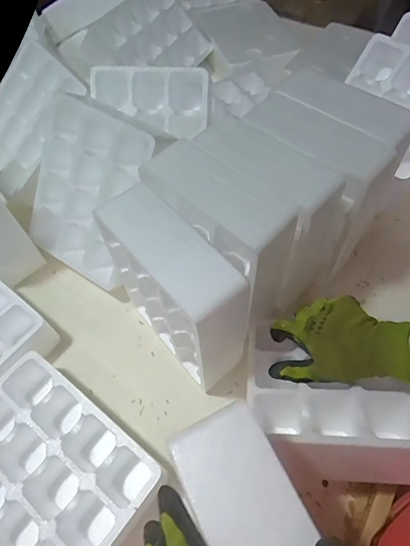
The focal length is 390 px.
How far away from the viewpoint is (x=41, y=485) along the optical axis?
0.48m

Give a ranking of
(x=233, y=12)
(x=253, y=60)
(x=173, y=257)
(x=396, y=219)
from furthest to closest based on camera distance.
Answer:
(x=233, y=12)
(x=253, y=60)
(x=396, y=219)
(x=173, y=257)

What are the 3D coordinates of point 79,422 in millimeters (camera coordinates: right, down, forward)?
(-155, 185, 477)

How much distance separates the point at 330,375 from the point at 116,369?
12.06 inches

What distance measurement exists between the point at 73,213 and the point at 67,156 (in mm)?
84

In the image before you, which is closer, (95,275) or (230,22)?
(95,275)

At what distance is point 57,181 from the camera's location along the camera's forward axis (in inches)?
23.24

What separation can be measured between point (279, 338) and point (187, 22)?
716 millimetres

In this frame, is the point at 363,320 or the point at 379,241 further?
the point at 379,241

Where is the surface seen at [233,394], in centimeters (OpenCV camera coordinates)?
(4.0, 17.2, 54.7)

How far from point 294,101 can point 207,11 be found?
57.1 cm

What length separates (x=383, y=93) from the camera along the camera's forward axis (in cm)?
64.2

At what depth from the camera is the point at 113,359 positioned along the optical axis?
578 millimetres

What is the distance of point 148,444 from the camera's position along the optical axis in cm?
52.0

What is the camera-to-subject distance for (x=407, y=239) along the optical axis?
0.68 meters

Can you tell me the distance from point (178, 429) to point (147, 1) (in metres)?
0.83

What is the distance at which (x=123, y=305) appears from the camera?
62.7 cm

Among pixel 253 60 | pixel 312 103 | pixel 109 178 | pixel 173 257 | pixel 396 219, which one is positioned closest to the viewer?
pixel 173 257

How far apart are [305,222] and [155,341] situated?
296mm

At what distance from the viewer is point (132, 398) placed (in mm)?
551

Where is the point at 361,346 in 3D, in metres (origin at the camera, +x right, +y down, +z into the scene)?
(0.162, 0.075, 0.399)

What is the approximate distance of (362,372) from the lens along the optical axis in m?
0.40

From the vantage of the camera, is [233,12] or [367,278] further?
[233,12]
